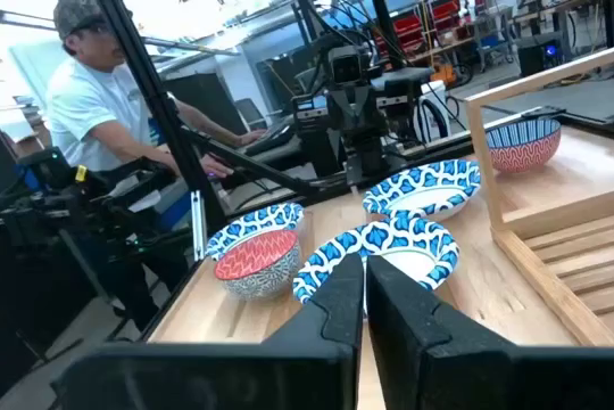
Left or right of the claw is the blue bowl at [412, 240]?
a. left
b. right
b

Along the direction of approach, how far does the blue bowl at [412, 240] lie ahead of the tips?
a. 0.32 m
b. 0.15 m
a

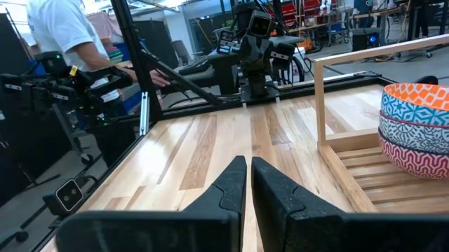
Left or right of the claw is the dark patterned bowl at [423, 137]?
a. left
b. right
b

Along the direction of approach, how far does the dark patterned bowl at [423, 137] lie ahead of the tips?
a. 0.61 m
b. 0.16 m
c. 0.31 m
b

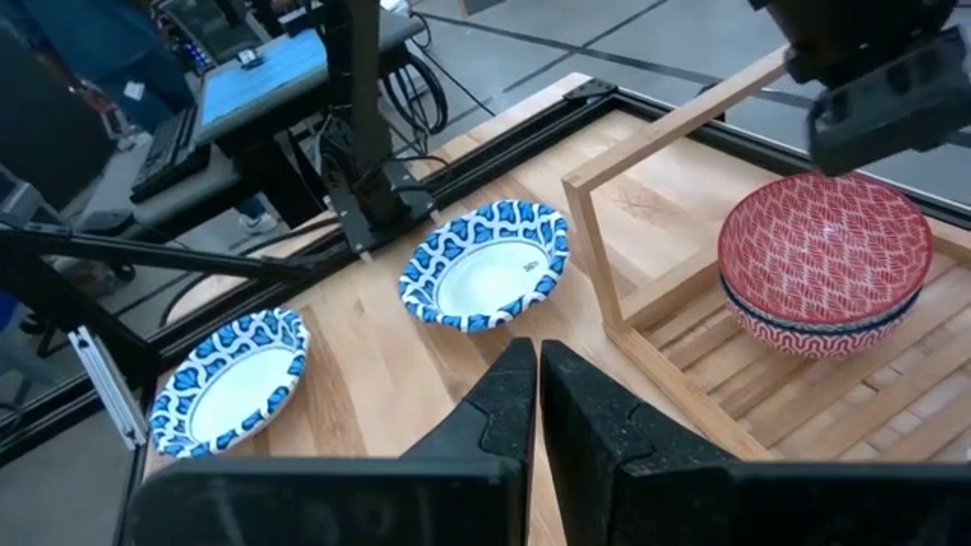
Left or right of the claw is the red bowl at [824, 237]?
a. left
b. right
b

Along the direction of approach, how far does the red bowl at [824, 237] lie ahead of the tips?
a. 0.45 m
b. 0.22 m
b

